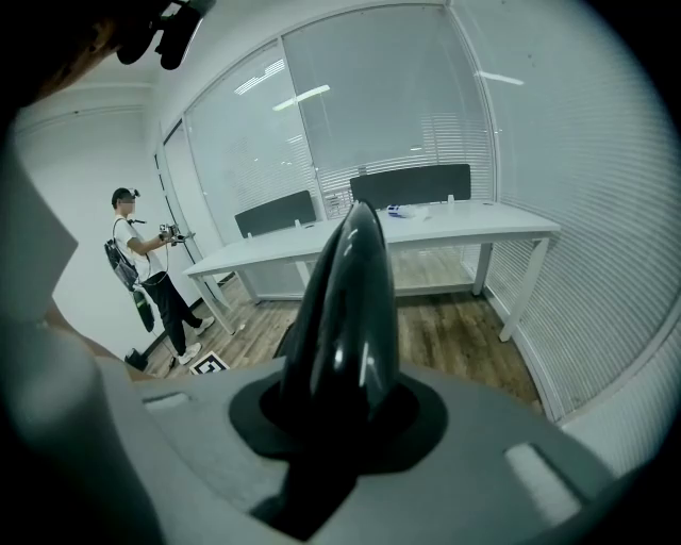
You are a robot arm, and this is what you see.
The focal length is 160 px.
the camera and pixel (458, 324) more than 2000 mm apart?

no

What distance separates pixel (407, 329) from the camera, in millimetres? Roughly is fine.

1055 mm

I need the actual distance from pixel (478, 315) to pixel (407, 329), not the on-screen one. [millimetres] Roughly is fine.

559 mm

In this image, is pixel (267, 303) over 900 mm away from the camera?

yes

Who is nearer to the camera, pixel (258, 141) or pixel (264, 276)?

pixel (258, 141)

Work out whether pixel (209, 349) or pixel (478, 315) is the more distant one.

pixel (209, 349)

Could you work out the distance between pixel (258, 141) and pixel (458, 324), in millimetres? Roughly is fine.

2010 mm

